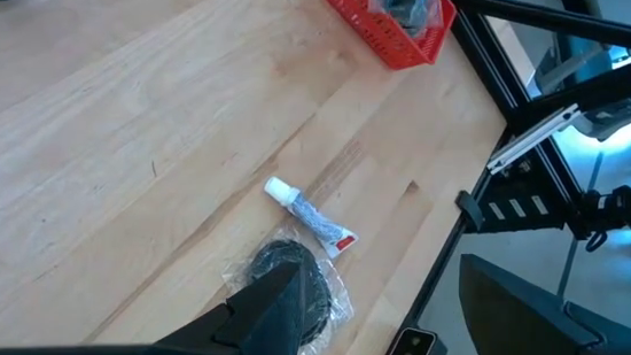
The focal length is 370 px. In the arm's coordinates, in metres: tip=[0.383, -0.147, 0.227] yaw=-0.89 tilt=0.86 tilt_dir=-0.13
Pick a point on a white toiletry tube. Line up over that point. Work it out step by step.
White toiletry tube: at (336, 238)
Going straight down, the gripper lands at: (167, 273)
Error right in the picture ≈ 0.139 m
Error up in the picture ≈ 0.033 m
Picture right, in the arm's axes = (cos(yaw), sin(yaw)) = (cos(-0.89), sin(-0.89)) = (0.629, -0.777)
Picture up, in the arm's axes = (-sin(yaw), cos(yaw)) = (0.777, 0.629)
Move = error right * picture right + error up * picture up = 0.139 * (0.629, -0.777) + 0.033 * (0.777, 0.629) = (0.113, -0.087) m
New position = tip + move = (0.383, -0.147) + (0.113, -0.087) = (0.496, -0.234) m
Distance to move = sqrt(0.113^2 + (-0.087)^2) = 0.143 m
Already lined up (within 0.02 m)? 0.143 >= 0.02, so no
